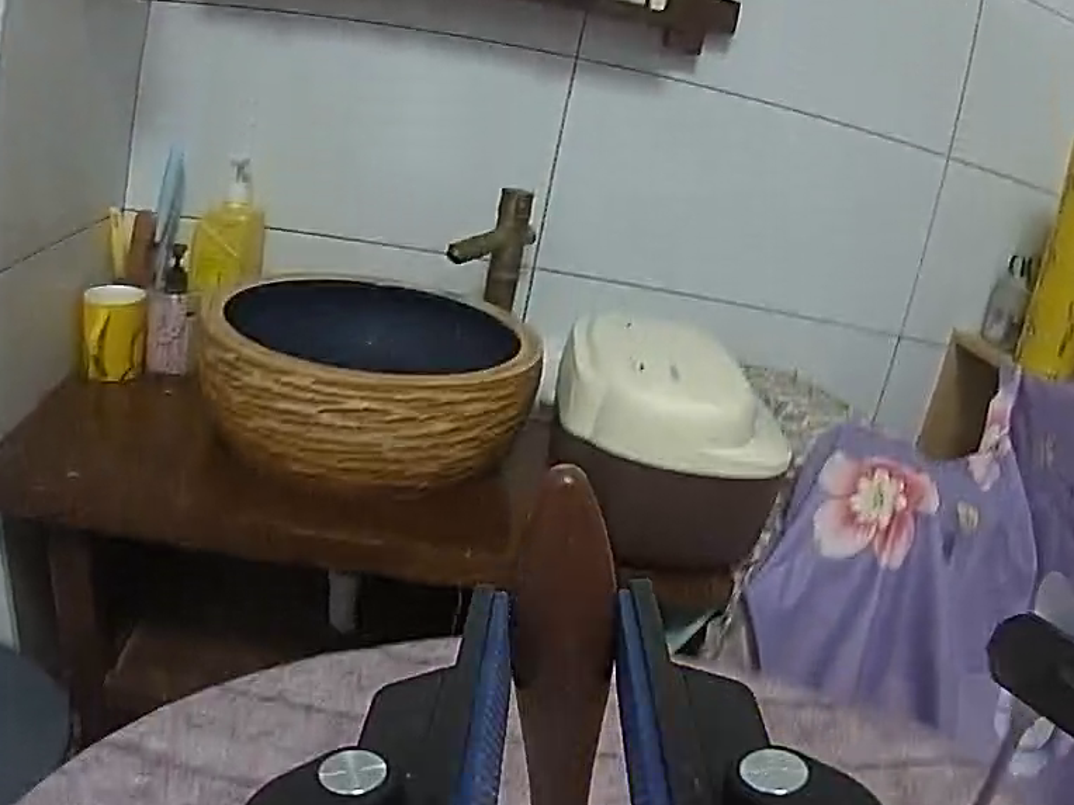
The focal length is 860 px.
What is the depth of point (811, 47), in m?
1.13
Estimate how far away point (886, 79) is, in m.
1.16
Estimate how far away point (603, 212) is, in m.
1.18
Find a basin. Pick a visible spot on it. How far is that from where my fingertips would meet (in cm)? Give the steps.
Where the fingertips would meet: pixel (562, 613), depth ≈ 13.1 cm
Basin: pixel (339, 381), depth ≈ 76.0 cm
Forward = object depth - fingertip depth = 76.0 - 13.1 = 62.9 cm
Right of the fingertips ≈ -20.2 cm
Down from the fingertips ≈ -4.2 cm
Straight-line distance = sqrt(forward^2 + right^2 + down^2) = sqrt(62.9^2 + (-20.2)^2 + (-4.2)^2) = 66.2 cm
